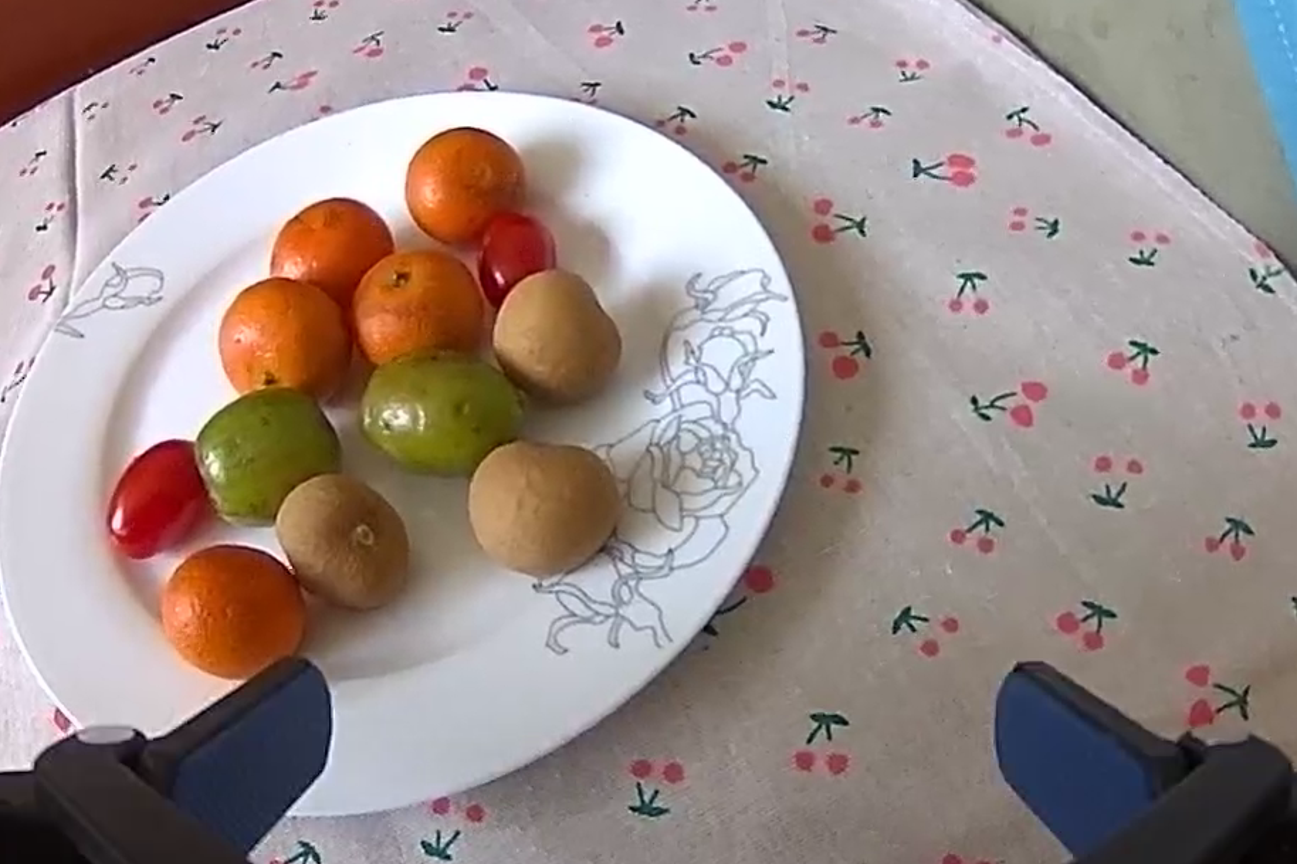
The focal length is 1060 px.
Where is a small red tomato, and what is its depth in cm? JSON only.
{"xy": [159, 502], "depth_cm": 21.9}
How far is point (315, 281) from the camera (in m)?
0.243
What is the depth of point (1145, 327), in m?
0.228
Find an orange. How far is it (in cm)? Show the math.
Location: (466, 176)
Endpoints: (414, 219), (507, 145)
Size in the image = √((507 − 414)² + (219 − 145)²) = 119 px
Actual size ≈ 3.0 cm
Depth = focal length × actual size ÷ size in the image = 1060 × 3.0 ÷ 119 = 26.7 cm
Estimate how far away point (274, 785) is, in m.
0.109
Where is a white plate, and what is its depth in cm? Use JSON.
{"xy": [481, 670], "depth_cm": 19.8}
